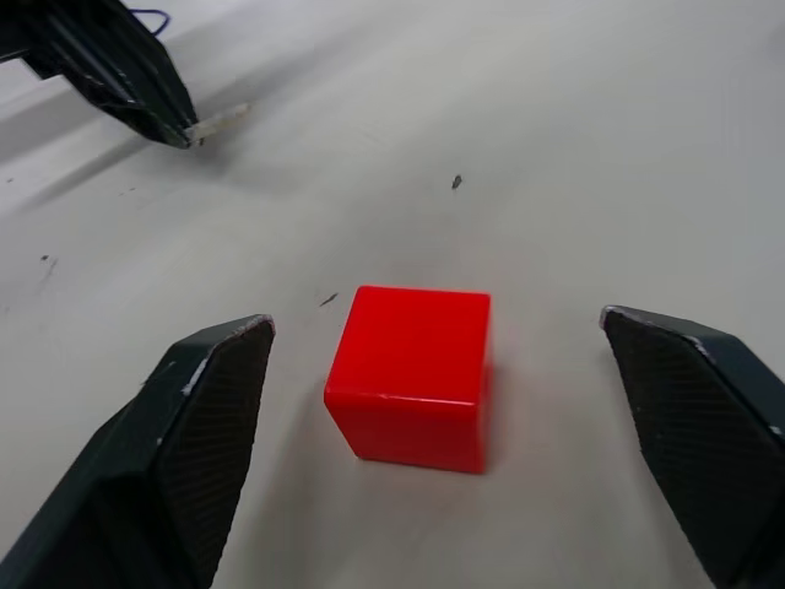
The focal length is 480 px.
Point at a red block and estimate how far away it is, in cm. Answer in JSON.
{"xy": [412, 373], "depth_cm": 9.0}
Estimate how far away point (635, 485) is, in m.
0.093
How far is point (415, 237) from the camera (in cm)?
15.8
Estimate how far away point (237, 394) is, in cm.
8.1
